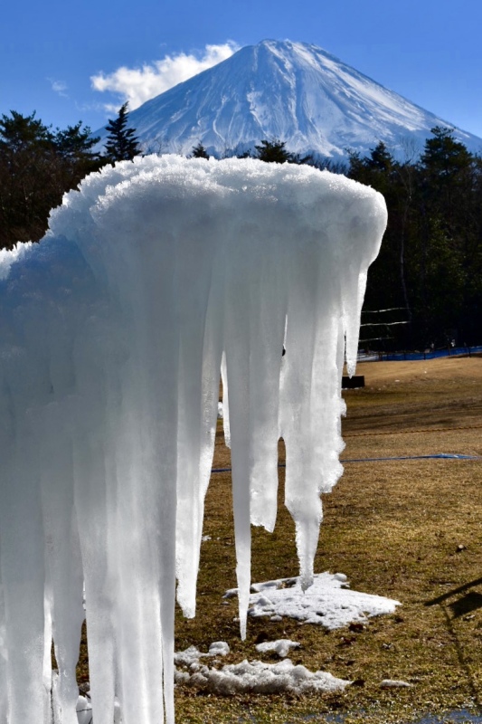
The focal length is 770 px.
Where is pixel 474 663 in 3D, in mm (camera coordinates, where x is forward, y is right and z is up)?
(4828, 1462, -1890)

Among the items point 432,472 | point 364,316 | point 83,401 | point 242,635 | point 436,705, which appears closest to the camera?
point 83,401

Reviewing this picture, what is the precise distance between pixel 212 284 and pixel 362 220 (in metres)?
0.44

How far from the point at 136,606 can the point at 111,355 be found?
0.74 meters

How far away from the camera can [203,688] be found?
472 cm

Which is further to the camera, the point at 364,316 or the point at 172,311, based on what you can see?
the point at 364,316

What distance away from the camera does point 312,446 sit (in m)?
2.35

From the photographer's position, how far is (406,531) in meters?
8.03

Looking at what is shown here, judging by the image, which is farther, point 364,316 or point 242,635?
point 364,316

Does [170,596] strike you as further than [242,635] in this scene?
No

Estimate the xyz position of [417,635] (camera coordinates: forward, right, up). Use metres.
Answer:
(5.32, 1.22, -1.89)

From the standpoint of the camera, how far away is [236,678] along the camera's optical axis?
4781mm

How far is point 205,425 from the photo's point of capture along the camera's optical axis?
7.65ft

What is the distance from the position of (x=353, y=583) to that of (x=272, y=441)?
15.1ft

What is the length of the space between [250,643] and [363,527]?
3288 millimetres

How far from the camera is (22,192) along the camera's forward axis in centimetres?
2833

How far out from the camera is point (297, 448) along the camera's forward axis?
7.71 ft

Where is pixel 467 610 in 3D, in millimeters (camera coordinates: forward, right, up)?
(5664, 1669, -1825)

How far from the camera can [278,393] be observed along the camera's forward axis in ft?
7.52

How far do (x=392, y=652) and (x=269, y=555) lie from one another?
8.12 ft

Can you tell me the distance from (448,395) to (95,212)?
2066 centimetres

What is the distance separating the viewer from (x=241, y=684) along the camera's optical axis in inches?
186

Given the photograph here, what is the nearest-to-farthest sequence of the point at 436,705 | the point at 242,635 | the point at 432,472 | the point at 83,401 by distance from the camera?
the point at 83,401
the point at 242,635
the point at 436,705
the point at 432,472
